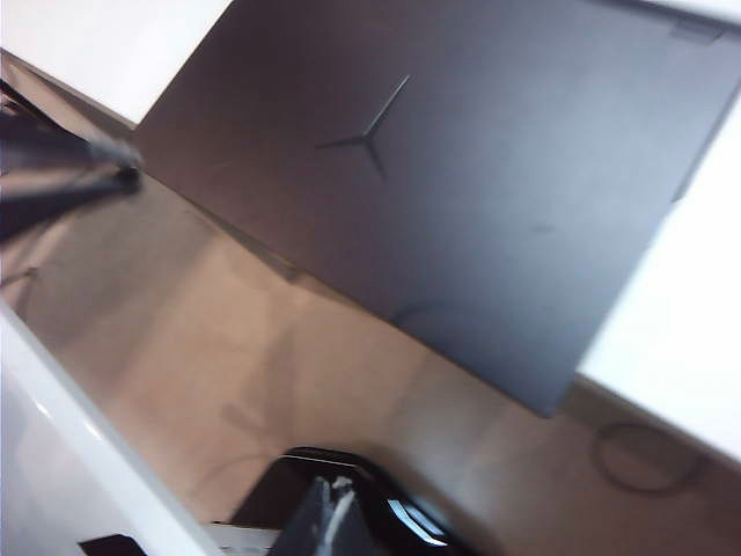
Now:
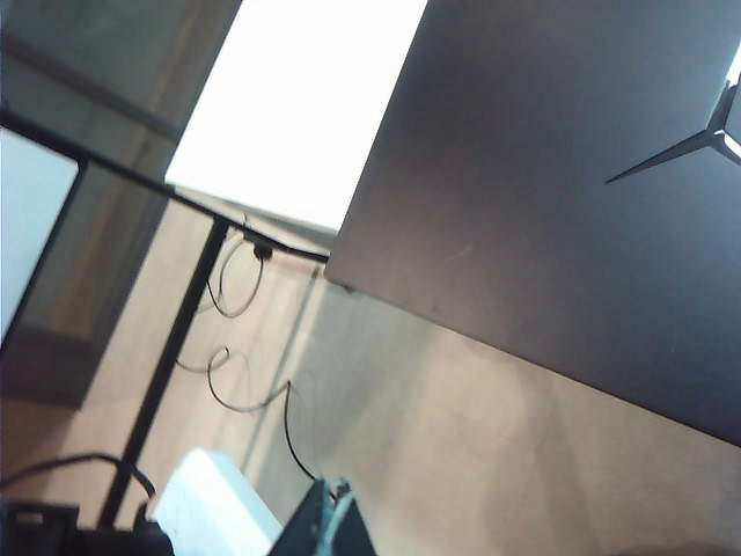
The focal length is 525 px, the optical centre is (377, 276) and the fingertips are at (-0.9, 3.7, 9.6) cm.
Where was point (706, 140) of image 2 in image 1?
[364, 141]
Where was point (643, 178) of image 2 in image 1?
[332, 152]
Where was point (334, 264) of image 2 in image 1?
[132, 144]
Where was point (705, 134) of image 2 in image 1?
[364, 137]
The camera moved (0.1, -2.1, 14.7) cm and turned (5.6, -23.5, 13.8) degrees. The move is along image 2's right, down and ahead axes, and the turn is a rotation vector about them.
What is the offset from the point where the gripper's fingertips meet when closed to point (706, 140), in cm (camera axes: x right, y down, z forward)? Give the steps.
In image 1: (364, 141)
Lens distortion: small
Corrected for the turn = (364, 141) rotated by (-5.6, 23.5, -13.8) degrees = (557, 168)
Disparity in x = 557 − 706 = -149 px
Pixels from centre = 557 − 377 = 180 px
Depth = (focal length × move right − pixels from centre × move ahead) ÷ disparity = (525 × 0.1 − 180 × 14.7) ÷ (-149) = (52.5 − 2646) ÷ (-149) = -2593.5 ÷ (-149) = 17.4 cm
Right of the camera = (x − centre x) × depth ÷ focal length = (706 − 377) × 17.4 ÷ 525 = 10.9 cm
Down from the camera = (y − centre y) × depth ÷ focal length = (140 − 276) × 17.4 ÷ 525 = -4.5 cm
From the fingertips = (right, down, depth) − fingertips = (10.9, -4.5, 17.4) − (-0.9, 3.7, 9.6) = (11.8, -8.2, 7.8) cm
Between the fingers? no
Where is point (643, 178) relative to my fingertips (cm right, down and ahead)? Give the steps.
In image 1: (332, 152)
Lens distortion: small
Corrected for the turn = (332, 152) rotated by (-5.6, 23.5, -13.8) degrees = (527, 190)
Disparity in x = 527 − 643 = -116 px
Pixels from centre = 527 − 377 = 150 px
Depth = (focal length × move right − pixels from centre × move ahead) ÷ disparity = (525 × 0.1 − 150 × 14.7) ÷ (-116) = (52.5 − 2205) ÷ (-116) = -2152.5 ÷ (-116) = 18.6 cm
Right of the camera = (x − centre x) × depth ÷ focal length = (643 − 377) × 18.6 ÷ 525 = 9.4 cm
Down from the camera = (y − centre y) × depth ÷ focal length = (178 − 276) × 18.6 ÷ 525 = -3.5 cm
From the fingertips = (right, down, depth) − fingertips = (9.4, -3.5, 18.6) − (-0.9, 3.7, 9.6) = (10.3, -7.2, 9.0) cm
Between the fingers? no
